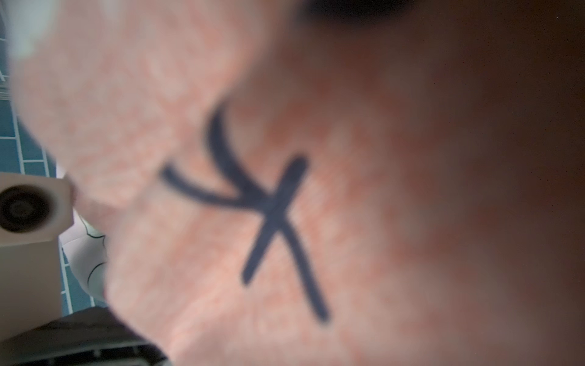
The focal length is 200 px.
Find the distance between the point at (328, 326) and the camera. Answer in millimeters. Depth: 69 mm.
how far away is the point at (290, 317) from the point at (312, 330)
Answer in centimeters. They're about 1.0 cm apart.
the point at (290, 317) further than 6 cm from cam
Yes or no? yes
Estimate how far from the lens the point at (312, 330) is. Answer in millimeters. Close to 76 mm.
